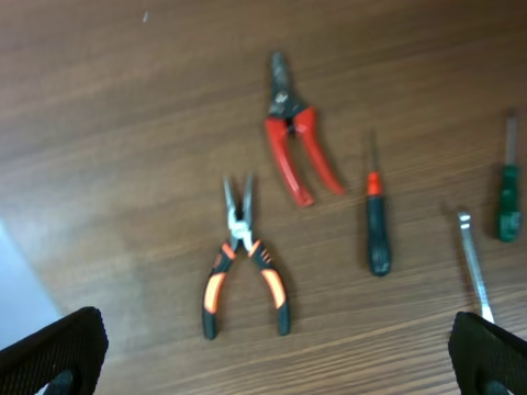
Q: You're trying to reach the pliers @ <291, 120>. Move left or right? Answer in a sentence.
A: Relative to the end effector, the pliers @ <291, 120> falls on the right.
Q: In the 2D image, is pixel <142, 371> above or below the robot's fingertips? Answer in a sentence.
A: Pixel <142, 371> appears below the robot's fingertips in the 2D image.
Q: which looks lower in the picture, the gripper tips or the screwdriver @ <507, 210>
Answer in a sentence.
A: In the picture, the gripper tips appear lower than the screwdriver @ <507, 210>.
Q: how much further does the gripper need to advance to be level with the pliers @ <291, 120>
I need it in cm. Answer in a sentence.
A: The pliers @ <291, 120> lies ahead of the gripper tips, along the gripper axis, by 29.7 centimetres.
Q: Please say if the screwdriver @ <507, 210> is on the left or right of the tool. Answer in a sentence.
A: Aligning the TCP with the screwdriver @ <507, 210> requires a shift to the right.
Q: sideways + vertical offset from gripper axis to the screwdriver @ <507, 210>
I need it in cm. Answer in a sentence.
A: The sideways and vertical offset from the gripper's axis to the screwdriver @ <507, 210> is 21.4 centimetres to the right and 7.7 centimetres down.
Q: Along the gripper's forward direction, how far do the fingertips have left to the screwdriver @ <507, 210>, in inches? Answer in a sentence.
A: The along-axis distance from the fingertips to the screwdriver @ <507, 210> works out to 8.8 inches.
